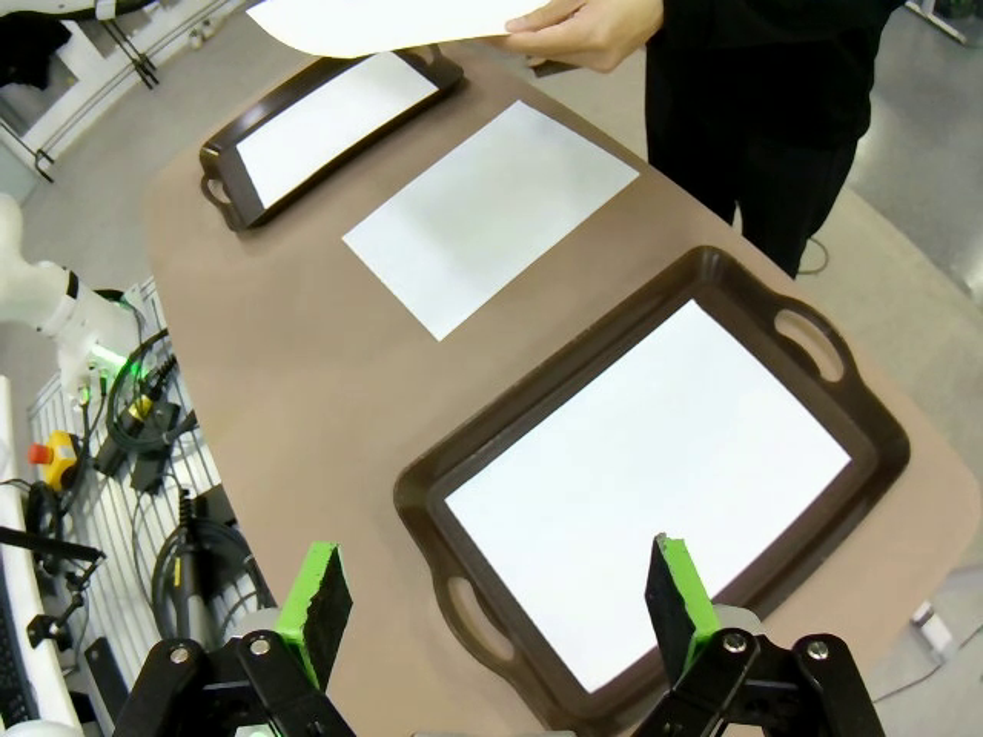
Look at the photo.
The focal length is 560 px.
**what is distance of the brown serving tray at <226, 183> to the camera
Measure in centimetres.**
75.8

